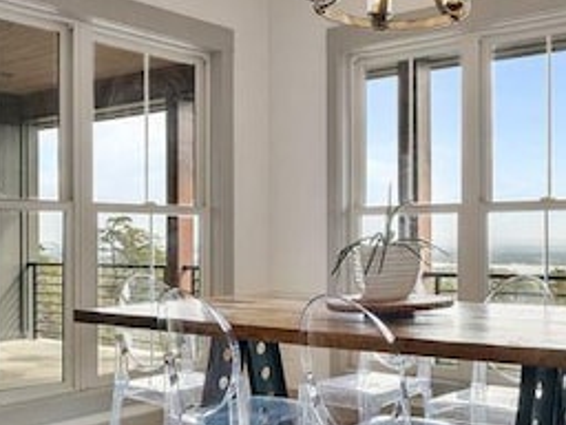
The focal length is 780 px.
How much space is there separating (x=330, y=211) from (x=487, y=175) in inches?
40.6

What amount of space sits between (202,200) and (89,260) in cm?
84

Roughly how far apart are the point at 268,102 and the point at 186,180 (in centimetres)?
74

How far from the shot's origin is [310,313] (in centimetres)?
242

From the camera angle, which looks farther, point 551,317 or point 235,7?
point 235,7

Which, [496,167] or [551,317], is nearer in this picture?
[551,317]

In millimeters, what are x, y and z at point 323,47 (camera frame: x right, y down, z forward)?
(257, -969, 4715)

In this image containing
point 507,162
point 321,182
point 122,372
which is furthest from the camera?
point 321,182

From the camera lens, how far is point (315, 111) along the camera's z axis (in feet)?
15.6

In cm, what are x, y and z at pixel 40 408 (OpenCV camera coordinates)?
(-113, 94, 391)

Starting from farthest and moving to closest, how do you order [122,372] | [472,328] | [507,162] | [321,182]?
[321,182], [507,162], [122,372], [472,328]

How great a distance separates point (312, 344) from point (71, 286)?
2.21m

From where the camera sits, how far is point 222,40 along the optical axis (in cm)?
476

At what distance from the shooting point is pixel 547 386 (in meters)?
2.13

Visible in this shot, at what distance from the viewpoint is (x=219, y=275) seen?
4764 mm

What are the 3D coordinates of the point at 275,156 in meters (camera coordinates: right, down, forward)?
(-0.03, -0.35, 4.98)

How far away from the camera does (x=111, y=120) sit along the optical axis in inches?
172

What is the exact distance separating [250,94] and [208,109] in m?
0.29

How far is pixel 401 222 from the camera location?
442cm

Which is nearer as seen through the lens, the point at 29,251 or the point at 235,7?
the point at 29,251

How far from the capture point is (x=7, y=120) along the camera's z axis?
13.1 ft

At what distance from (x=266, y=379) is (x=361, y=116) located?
1996 millimetres

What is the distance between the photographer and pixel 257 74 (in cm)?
497
